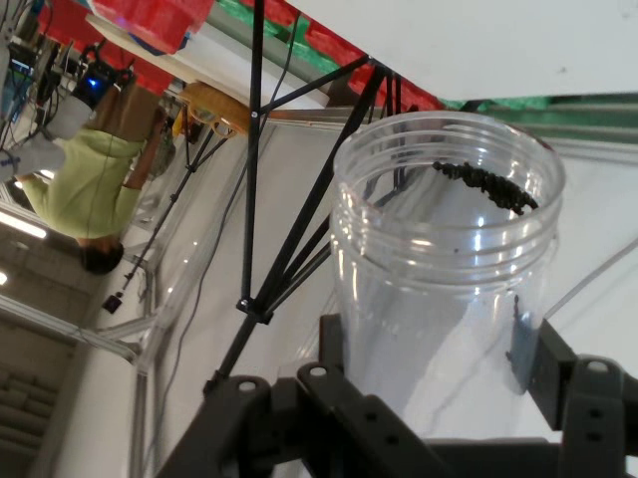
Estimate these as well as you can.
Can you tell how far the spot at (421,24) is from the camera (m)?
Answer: About 0.582 m
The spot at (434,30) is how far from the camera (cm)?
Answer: About 58.3 cm
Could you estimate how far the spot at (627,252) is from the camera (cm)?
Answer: About 68.5 cm
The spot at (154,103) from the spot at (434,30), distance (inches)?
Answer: About 98.3 in
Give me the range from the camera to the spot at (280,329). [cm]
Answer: About 153.6 cm
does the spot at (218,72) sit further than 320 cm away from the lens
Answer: No
